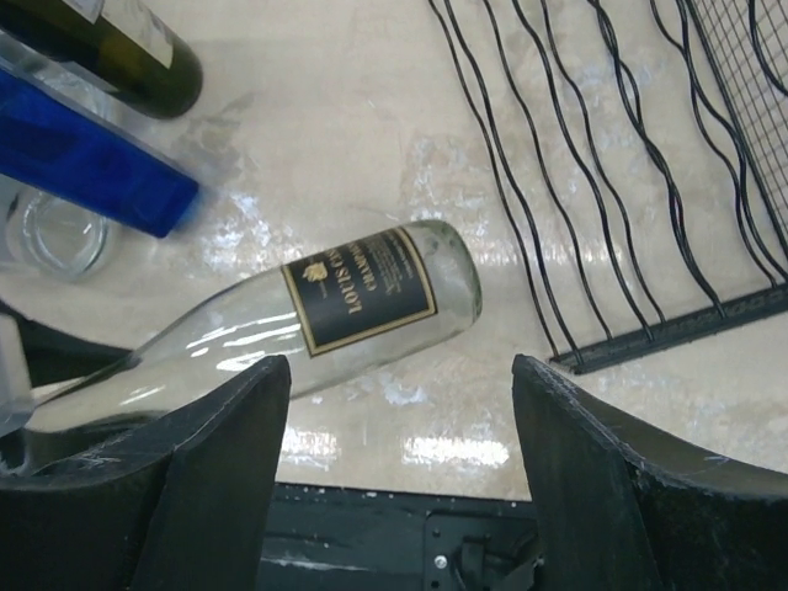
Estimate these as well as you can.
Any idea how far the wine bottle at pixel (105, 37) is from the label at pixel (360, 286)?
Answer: approximately 25.5 centimeters
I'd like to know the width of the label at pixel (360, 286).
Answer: approximately 7.8 centimeters
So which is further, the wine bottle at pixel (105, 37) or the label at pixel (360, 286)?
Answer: the wine bottle
